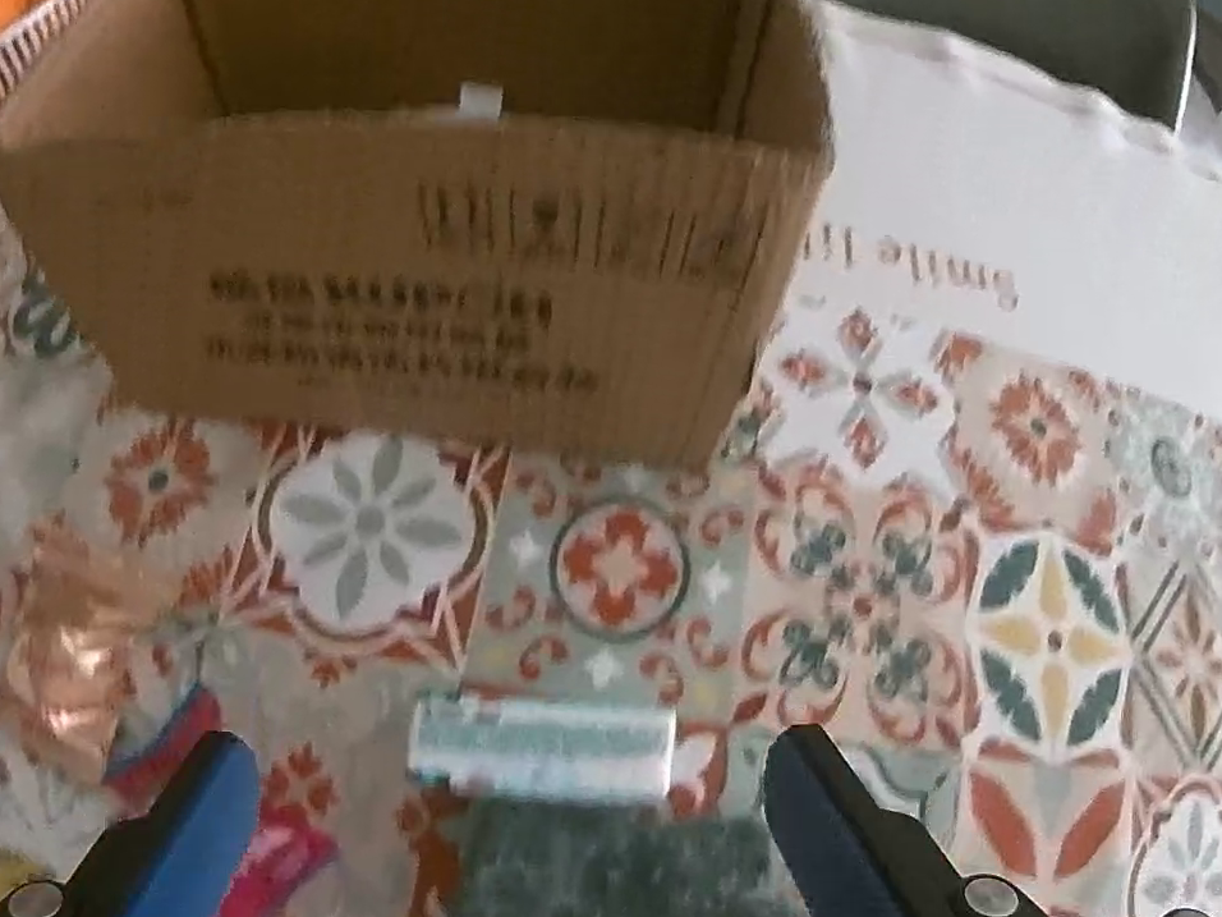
With x increasing to the right across the image, is the x-coordinate of the copper foil packet near (76, 658) greater than that of the pale teal sponge?
no
If someone claimed the pale teal sponge is smaller than the brown cardboard box near (421, 261), would they be in error?
no
If the arm was aimed at the copper foil packet near (76, 658) but stopped at the pale teal sponge, on which side of its target did it miss, right or left?
right
Is this statement true or false: the brown cardboard box near (421, 261) is smaller than the pale teal sponge in real life?
false
